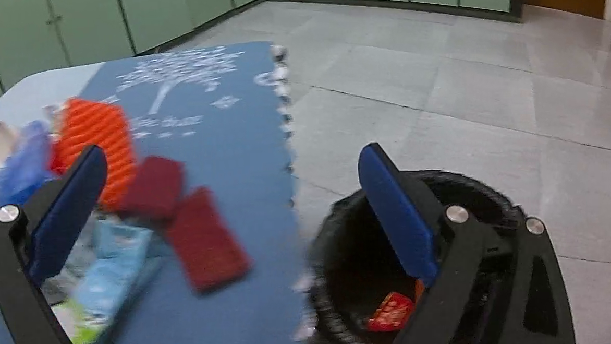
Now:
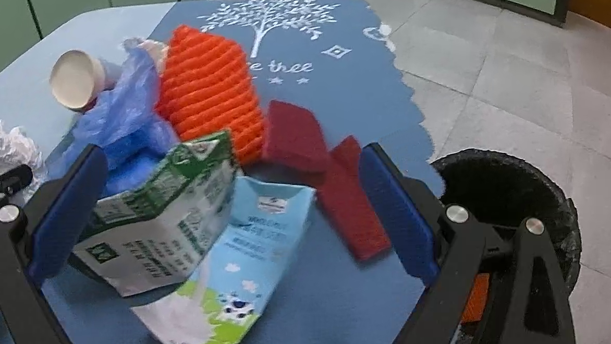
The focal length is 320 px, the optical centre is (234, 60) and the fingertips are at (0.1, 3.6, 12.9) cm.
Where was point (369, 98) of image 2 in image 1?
[241, 145]
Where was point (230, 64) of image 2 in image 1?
[107, 128]
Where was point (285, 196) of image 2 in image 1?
[133, 236]
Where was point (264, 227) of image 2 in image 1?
[119, 259]
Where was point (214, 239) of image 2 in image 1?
[87, 267]
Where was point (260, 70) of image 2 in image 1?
[155, 126]
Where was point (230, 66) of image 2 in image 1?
[107, 130]
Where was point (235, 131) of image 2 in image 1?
[107, 185]
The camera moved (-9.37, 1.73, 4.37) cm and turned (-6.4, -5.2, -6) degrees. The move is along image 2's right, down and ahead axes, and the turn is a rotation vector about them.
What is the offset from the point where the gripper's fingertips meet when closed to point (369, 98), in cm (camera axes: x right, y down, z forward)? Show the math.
Match in image 1: (241, 145)
Lens distortion: too large to triangulate
Estimated depth ≈ 27.2 cm
Right of the camera ≈ 12.4 cm
Down from the camera ≈ 3.5 cm
Offset = (right, down, depth) − fingertips = (12.4, 3.5, 27.2) − (0.1, 3.6, 12.9) = (12.3, -0.1, 14.3) cm
Between the fingers? no
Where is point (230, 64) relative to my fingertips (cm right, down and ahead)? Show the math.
Match in image 1: (107, 128)
Lens distortion: too large to triangulate
Estimated depth ≈ 25.3 cm
Right of the camera = (x − centre x) × depth / focal length = (230 − 234) × 25.3 / 320 = -0.3 cm
Down from the camera = (y − centre y) × depth / focal length = (64 − 60) × 25.3 / 320 = 0.3 cm
Offset = (right, down, depth) − fingertips = (-0.3, 0.3, 25.3) − (0.1, 3.6, 12.9) = (-0.4, -3.3, 12.4) cm
Between the fingers? no
